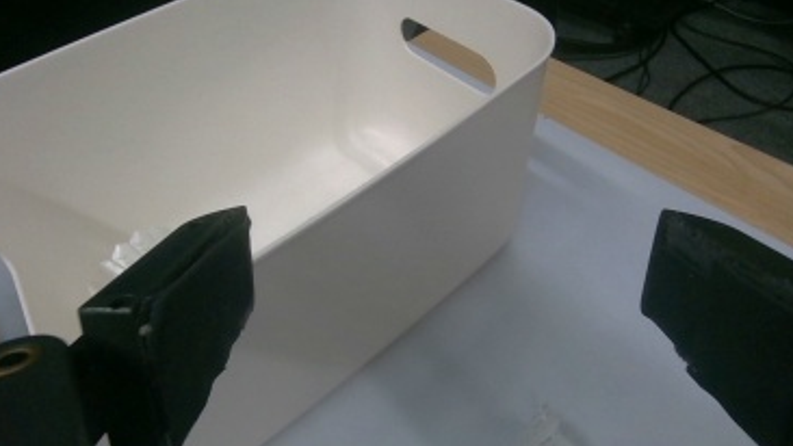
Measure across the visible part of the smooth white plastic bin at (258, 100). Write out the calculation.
Real size: about 22.4 cm
Edges: (166, 8), (325, 392)
Size in pixels = sqrt((325 - 166)^2 + (392 - 8)^2) = 416 px
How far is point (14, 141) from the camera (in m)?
0.240
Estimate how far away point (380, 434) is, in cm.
24.5
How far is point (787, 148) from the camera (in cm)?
118.6
